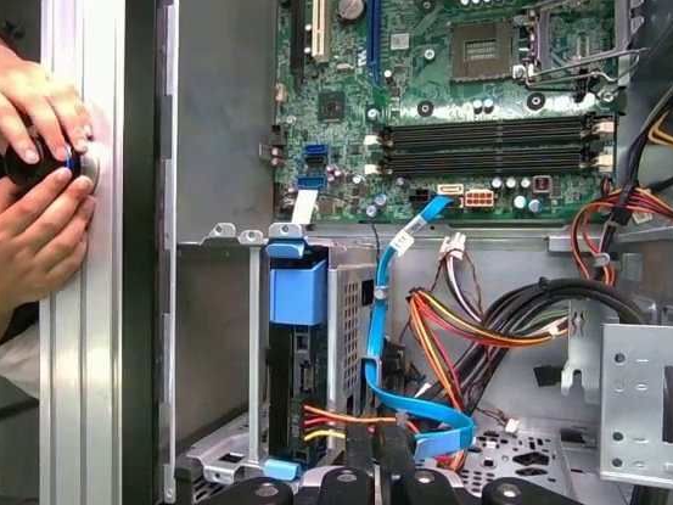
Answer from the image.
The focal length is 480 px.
In camera coordinates, the point at (217, 121) has a depth of 32.1 centimetres.
The distance of the point at (217, 121) from the point at (584, 461) is about 32.1 centimetres.
The point at (643, 117) lies at roughly 31.2 centimetres from the camera.
Seen from the camera, the point at (443, 258) lies at a depth of 34.2 centimetres.
From where the picture was taken, the point at (362, 342) is about 28.7 centimetres away.
The z-distance from the camera to the point at (584, 461) is 29.2 centimetres.
The 3D distance between the point at (191, 144) and the point at (362, 342) comes to 15.9 centimetres.
